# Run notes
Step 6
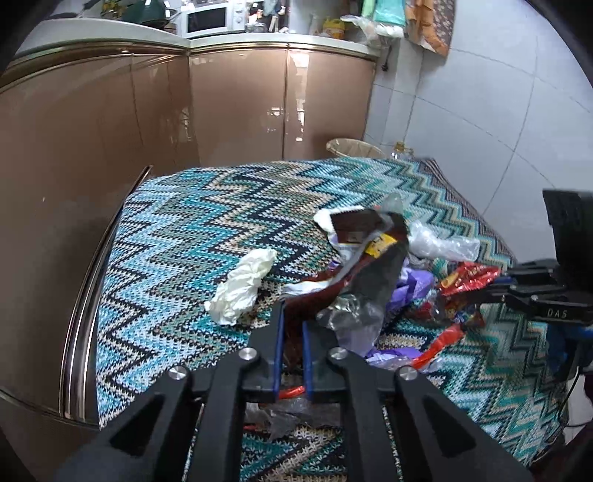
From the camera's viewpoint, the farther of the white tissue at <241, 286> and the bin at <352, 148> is the bin.
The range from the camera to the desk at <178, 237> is 24 cm.
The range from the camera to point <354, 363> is 7 cm.
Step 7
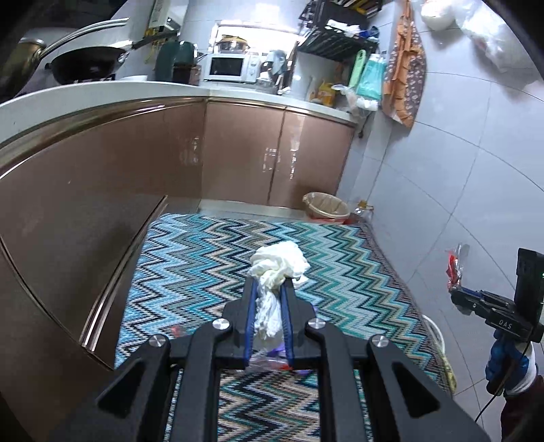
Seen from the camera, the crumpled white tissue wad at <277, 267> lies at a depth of 12 cm.
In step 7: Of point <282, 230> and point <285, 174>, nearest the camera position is point <282, 230>.
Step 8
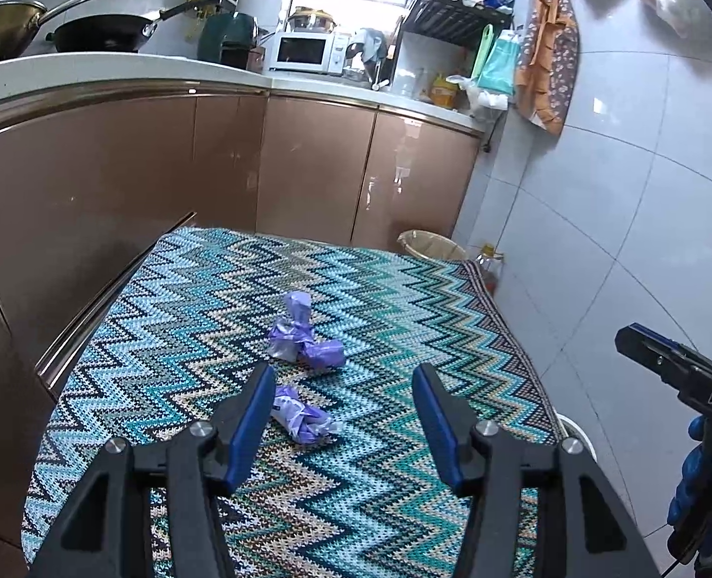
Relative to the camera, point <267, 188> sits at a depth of 126 cm.
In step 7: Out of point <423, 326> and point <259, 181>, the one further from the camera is point <259, 181>.
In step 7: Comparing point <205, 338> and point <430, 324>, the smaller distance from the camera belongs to point <205, 338>.
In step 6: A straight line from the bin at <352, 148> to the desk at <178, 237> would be 105 cm long.
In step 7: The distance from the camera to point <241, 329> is 7 cm.
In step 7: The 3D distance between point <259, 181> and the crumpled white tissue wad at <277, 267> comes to 123 cm.
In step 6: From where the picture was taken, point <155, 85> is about 43 cm away.
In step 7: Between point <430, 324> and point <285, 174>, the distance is 114 cm.
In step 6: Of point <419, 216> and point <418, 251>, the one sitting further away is point <419, 216>.
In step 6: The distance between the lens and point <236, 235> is 25 cm.
